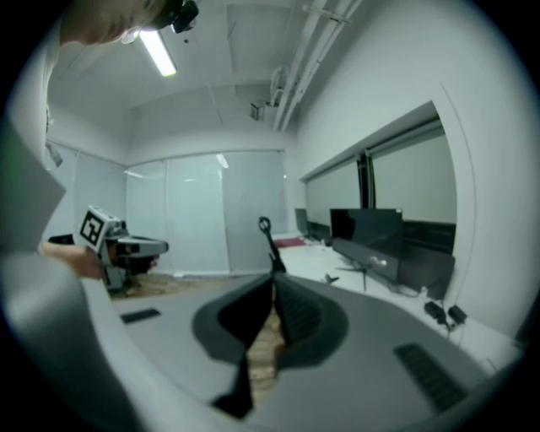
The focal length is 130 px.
Measured in 3D, the distance from the spot at pixel column 248, row 160 to the spot at pixel column 232, row 190 is 2.1 ft.
The direct distance between the spot at pixel column 195, row 237 and the spot at pixel column 297, row 120 works out to 10.1 ft.
Looking through the camera, the spot at pixel column 294, row 122 is about 7.8 ft away.
The camera is separated from the spot at pixel column 200, row 159 by 7.1 ft.
In camera coordinates, the spot at pixel column 187, row 228 has a depth of 7.0 ft.
Measured in 3D, the distance from the spot at pixel column 200, row 159 to the spot at pixel column 294, row 122 is 6.8 ft.
